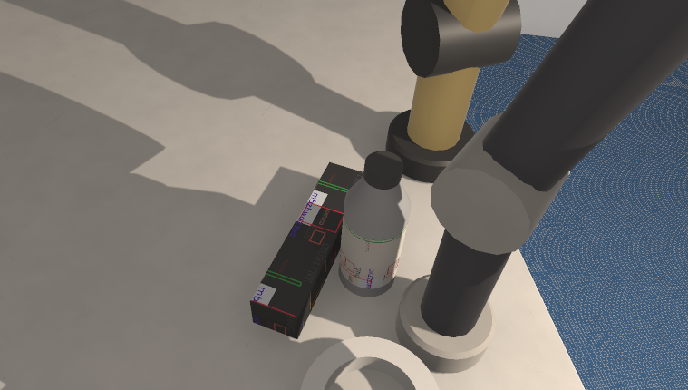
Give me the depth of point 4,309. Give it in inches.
Close to 18.1 in.

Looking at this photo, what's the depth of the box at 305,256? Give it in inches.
Around 18.5 in.

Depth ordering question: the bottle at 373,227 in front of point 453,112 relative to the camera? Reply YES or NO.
YES

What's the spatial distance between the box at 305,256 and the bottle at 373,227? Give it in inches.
3.5 in or so.

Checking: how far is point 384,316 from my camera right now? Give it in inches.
Roughly 18.8 in from the viewpoint.

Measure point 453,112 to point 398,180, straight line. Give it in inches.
It's about 7.1 in.

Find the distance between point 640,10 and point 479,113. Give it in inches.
They're about 76.3 in apart.

